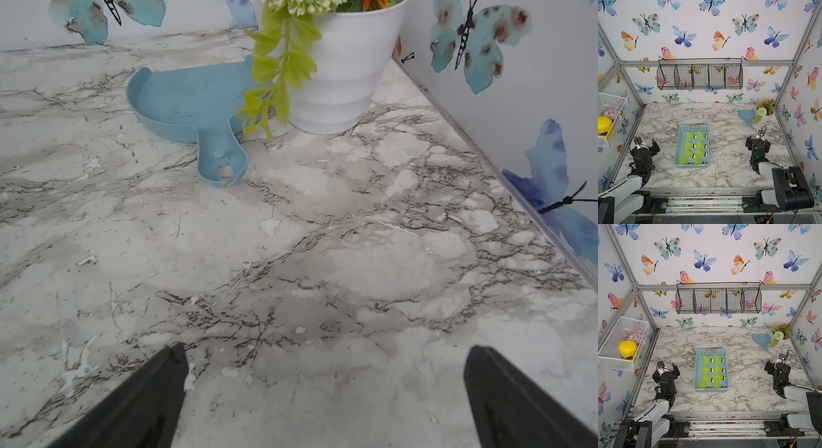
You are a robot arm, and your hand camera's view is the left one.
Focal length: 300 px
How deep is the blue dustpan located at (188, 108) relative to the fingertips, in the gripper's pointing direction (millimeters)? 247 millimeters
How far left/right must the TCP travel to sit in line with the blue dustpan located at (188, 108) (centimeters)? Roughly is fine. 13 centimeters to the left
